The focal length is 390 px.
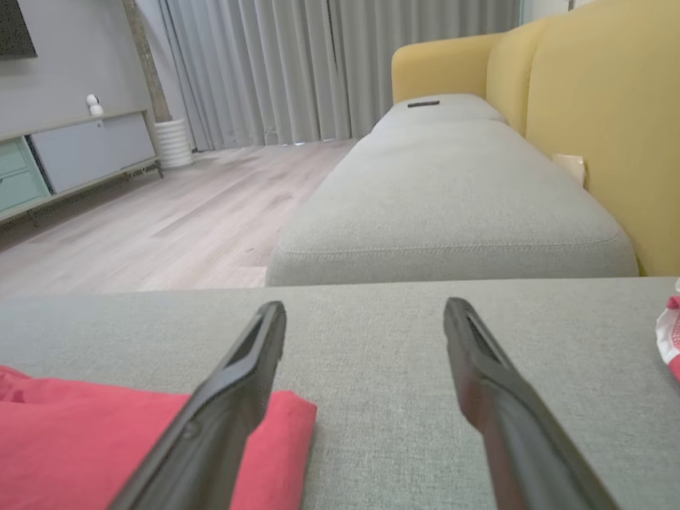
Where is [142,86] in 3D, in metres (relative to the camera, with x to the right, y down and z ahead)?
(-1.641, -1.398, 3.414)

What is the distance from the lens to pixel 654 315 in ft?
0.958

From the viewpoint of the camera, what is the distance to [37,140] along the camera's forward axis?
2.116 m

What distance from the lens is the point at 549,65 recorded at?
3.602 ft

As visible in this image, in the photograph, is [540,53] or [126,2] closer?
[540,53]

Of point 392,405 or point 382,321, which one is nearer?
point 392,405

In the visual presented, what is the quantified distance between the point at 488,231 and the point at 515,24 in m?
3.336

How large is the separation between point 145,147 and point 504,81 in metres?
2.425

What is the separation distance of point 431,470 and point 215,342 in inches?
8.16

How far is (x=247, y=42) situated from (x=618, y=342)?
13.163 ft

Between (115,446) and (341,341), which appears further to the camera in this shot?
(341,341)

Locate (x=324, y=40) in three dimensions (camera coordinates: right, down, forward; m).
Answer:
(-0.130, -1.834, 3.478)

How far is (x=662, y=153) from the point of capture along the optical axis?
1.660ft

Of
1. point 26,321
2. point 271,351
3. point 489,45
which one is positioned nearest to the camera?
point 271,351

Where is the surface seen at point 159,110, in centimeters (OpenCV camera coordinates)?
(-145.4, -116.1, 330.0)

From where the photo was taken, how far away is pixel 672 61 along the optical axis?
1.614 ft

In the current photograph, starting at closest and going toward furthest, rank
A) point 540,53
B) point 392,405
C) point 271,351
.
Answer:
point 271,351
point 392,405
point 540,53

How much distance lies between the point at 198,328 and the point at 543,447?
1.129 ft

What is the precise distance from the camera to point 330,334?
32.0cm

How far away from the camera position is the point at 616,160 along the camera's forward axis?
2.116 feet

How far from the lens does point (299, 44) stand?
353.4 centimetres

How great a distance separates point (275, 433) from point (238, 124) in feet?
13.457

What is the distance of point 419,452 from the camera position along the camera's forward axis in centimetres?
20.3
